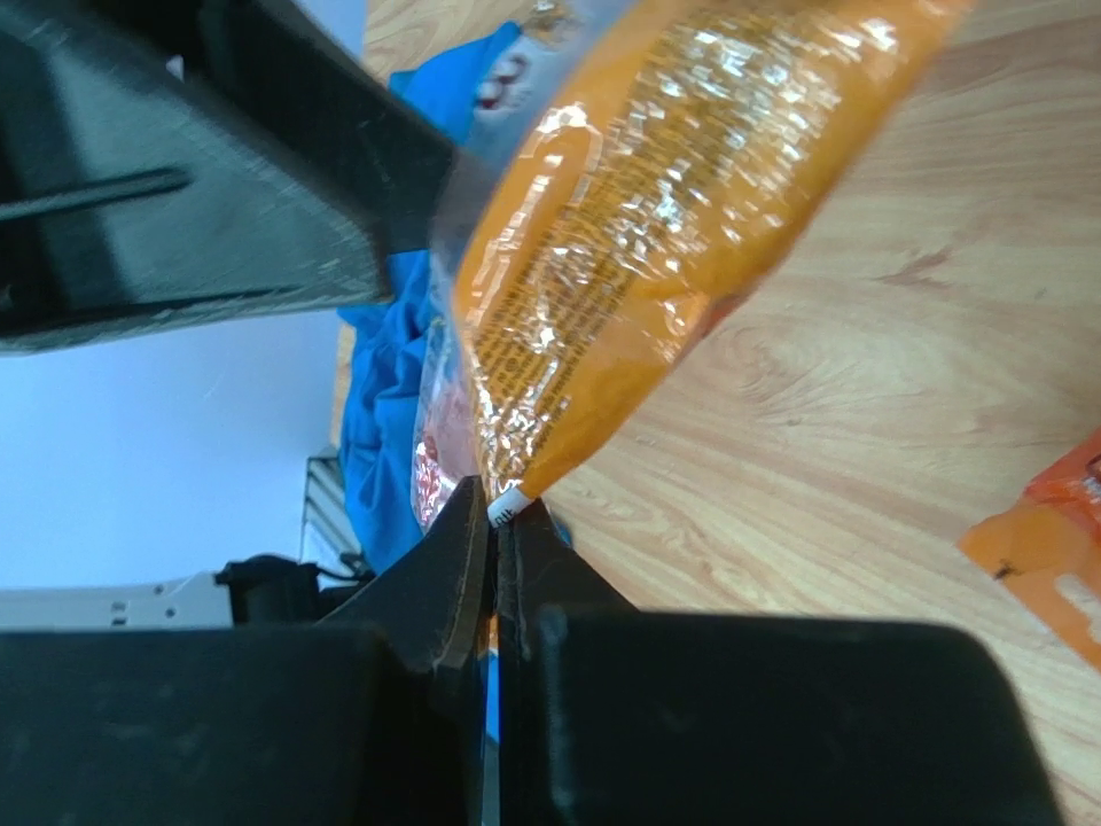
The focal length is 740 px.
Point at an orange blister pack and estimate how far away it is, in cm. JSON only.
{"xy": [663, 224], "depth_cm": 10.1}
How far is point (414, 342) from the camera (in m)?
0.509
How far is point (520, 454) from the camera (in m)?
0.112
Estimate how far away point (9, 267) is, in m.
0.133
